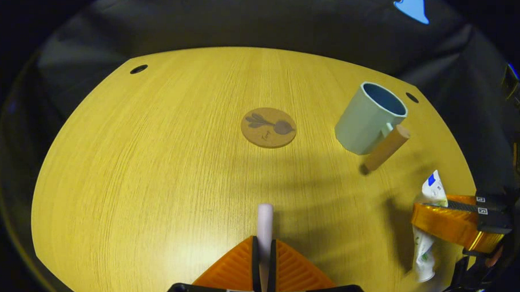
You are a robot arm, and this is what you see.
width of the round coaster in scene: 7cm
